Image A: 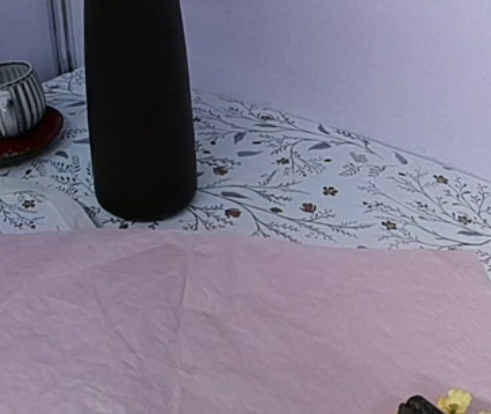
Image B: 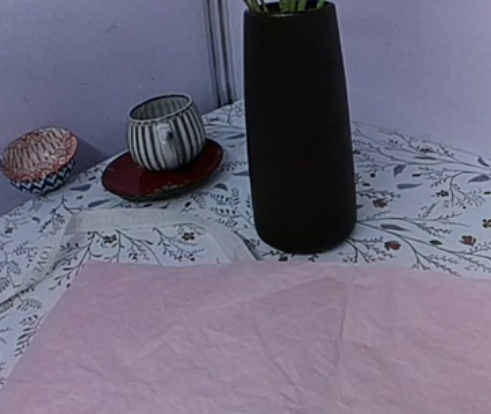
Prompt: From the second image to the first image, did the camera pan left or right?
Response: right

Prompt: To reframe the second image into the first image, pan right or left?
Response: right

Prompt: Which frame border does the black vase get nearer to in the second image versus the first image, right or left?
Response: right

